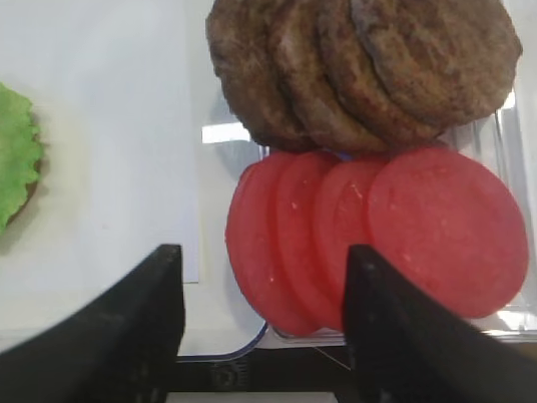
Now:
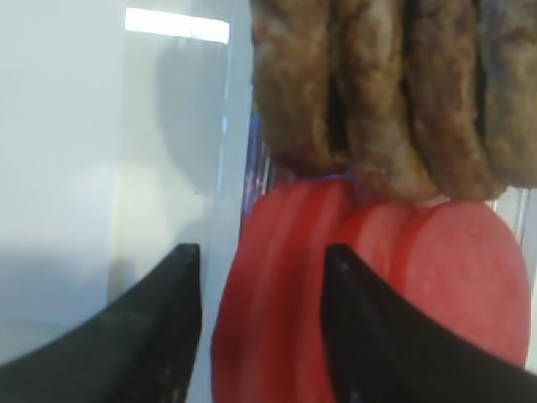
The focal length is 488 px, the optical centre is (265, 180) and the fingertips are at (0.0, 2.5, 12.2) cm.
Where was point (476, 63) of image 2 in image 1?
[363, 52]
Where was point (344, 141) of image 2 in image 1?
[299, 121]
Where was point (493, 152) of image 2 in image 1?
[399, 103]
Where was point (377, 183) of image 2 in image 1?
[328, 142]
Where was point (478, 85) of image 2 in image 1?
[370, 64]
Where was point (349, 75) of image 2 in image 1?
[283, 80]
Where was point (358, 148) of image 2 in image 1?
[307, 122]
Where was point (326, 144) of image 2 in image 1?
[290, 126]
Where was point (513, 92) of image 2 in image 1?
[385, 61]
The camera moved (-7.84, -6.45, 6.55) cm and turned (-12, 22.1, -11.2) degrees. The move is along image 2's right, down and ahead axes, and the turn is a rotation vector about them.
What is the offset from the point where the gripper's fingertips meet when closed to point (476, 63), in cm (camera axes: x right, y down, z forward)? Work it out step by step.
Same point in image 1: (363, 52)
Lens distortion: small
With the camera's turn undone = (363, 52) rotated by (12, -22.1, 11.2) degrees = (209, -59)
Shift in x = 209 - 476 = -267 px
Pixels from centre = 209 - 265 = -56 px
Depth = (focal length * move right - pixels from centre * move ahead) / shift = (488 * (-7.84) - (-56) * 6.55) / (-267) = (-3825.92 - (-366.8)) / (-267) = -3459.12 / (-267) = 13.0 cm
Right of the camera = (x - centre x) * depth / focal length = (476 - 265) * 13.0 / 488 = 5.6 cm
Down from the camera = (y - centre y) * depth / focal length = (63 - 180) * 13.0 / 488 = -3.1 cm
Offset = (right, down, depth) - fingertips = (5.6, -3.1, 13.0) - (0.0, 2.5, 12.2) = (5.6, -5.6, 0.8) cm
If I closed now, would that point be between the fingertips? no
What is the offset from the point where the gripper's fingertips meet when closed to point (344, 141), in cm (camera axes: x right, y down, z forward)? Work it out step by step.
Same point in image 1: (299, 121)
Lens distortion: small
With the camera's turn undone = (299, 121) rotated by (12, -22.1, 11.2) degrees = (126, -4)
Shift in x = 126 - 344 = -218 px
Pixels from centre = 126 - 265 = -139 px
Depth = (focal length * move right - pixels from centre * move ahead) / shift = (488 * (-7.84) - (-139) * 6.55) / (-218) = (-3825.92 - (-910.45)) / (-218) = -2915.47 / (-218) = 13.4 cm
Right of the camera = (x - centre x) * depth / focal length = (344 - 265) * 13.4 / 488 = 2.2 cm
Down from the camera = (y - centre y) * depth / focal length = (141 - 180) * 13.4 / 488 = -1.1 cm
Offset = (right, down, depth) - fingertips = (2.2, -1.1, 13.4) - (0.0, 2.5, 12.2) = (2.2, -3.6, 1.2) cm
If I closed now, would that point be between the fingertips? no
